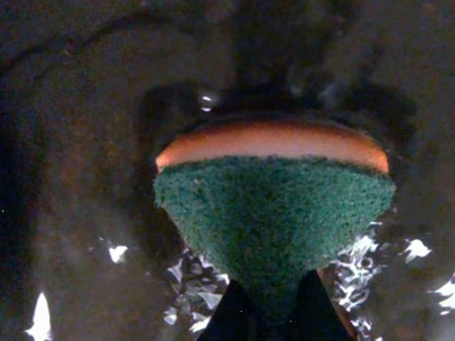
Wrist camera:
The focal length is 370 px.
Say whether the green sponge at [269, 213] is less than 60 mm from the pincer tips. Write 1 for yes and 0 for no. 1
